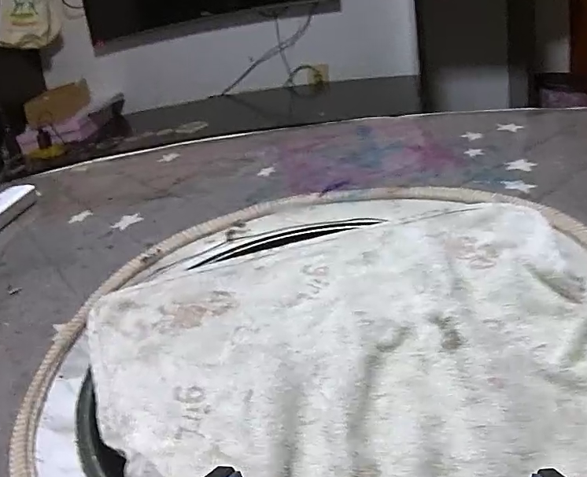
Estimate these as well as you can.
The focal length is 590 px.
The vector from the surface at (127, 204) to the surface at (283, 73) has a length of 203.8 cm.
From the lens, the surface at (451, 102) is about 231.0 cm away.
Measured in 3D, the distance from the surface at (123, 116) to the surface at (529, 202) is 237.1 cm.
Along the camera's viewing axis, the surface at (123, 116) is 248.7 cm out.
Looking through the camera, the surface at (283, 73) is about 239.9 cm away.
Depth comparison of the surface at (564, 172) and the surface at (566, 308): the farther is the surface at (564, 172).
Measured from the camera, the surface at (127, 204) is 47.3 cm away.
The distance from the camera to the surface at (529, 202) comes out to 35.7 cm.
